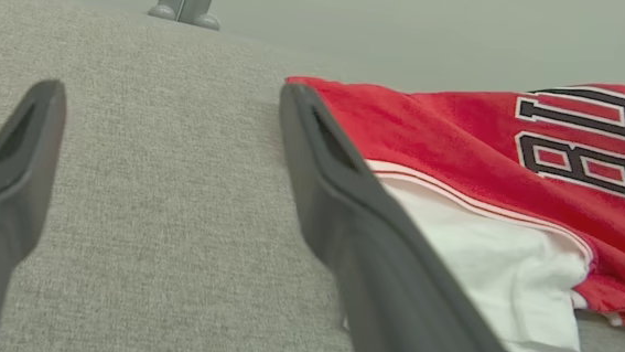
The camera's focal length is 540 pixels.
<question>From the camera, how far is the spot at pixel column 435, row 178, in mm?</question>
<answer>329 mm</answer>
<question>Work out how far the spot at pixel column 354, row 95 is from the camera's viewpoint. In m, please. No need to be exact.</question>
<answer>0.35 m</answer>
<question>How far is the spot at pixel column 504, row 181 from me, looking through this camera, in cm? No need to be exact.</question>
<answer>34 cm</answer>
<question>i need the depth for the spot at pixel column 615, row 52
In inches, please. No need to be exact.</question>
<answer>38 in</answer>
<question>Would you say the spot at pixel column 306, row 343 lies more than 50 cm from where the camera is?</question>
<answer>no</answer>
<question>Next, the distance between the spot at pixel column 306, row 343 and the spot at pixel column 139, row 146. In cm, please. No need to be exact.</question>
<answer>12 cm</answer>
